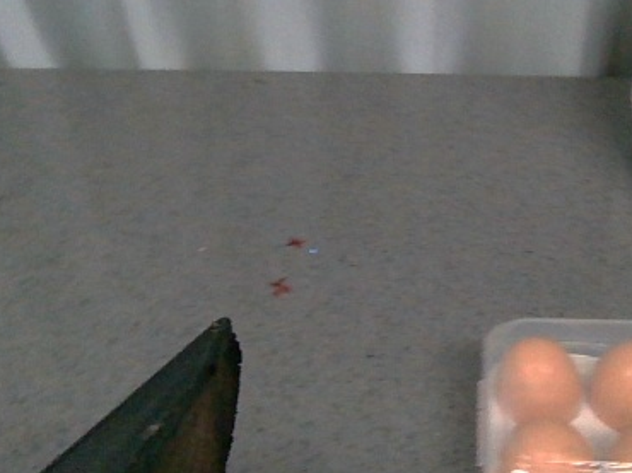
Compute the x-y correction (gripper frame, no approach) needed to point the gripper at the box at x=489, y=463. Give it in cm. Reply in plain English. Aligning the claw with the box at x=489, y=463 in the gripper frame takes 3.0 cm to the right and 17.7 cm down.
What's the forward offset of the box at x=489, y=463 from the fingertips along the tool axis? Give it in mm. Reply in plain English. Counting only the direction the gripper points, the box at x=489, y=463 is ahead of the jaw tips by 121 mm.
